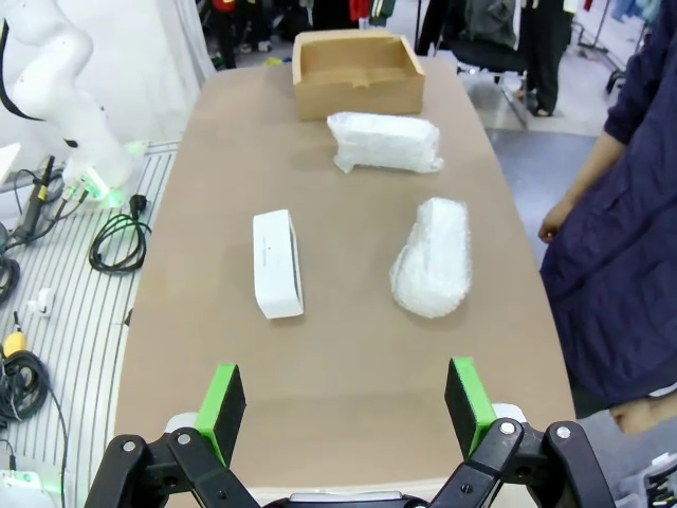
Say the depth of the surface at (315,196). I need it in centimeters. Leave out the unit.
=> 60.8
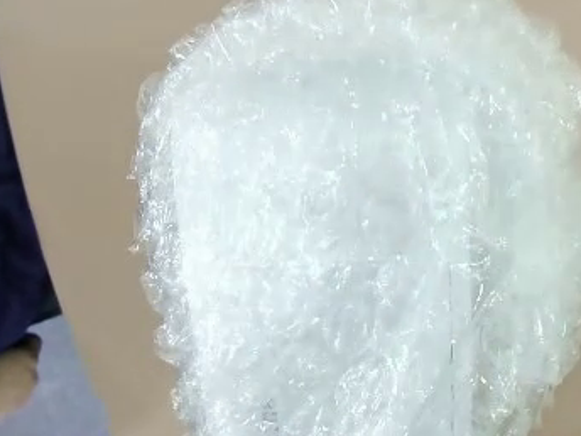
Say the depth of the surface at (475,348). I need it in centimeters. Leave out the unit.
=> 8.5
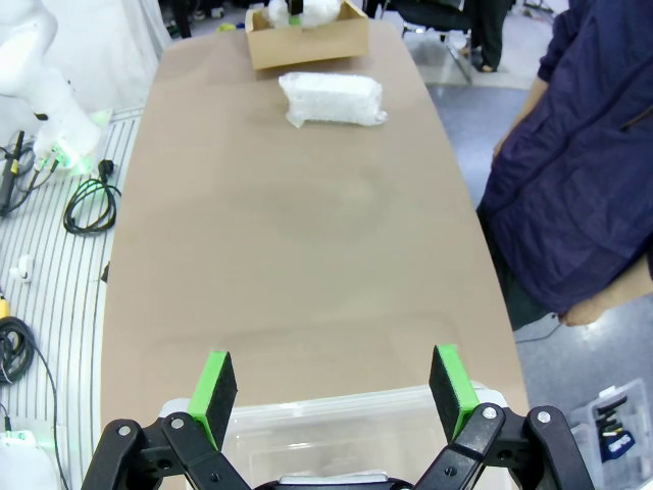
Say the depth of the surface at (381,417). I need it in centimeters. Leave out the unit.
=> 43.8
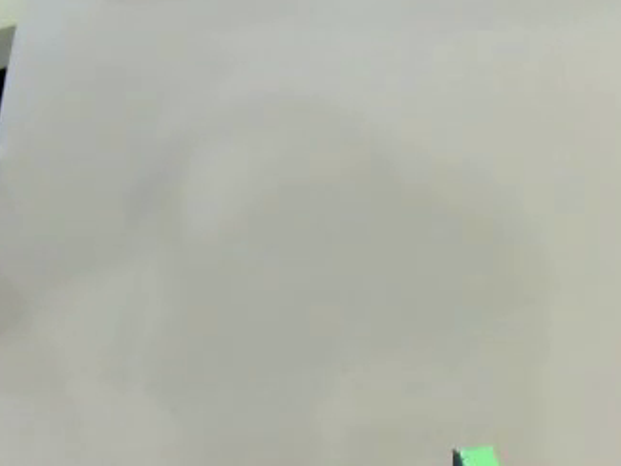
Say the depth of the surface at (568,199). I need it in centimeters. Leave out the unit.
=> 49.1
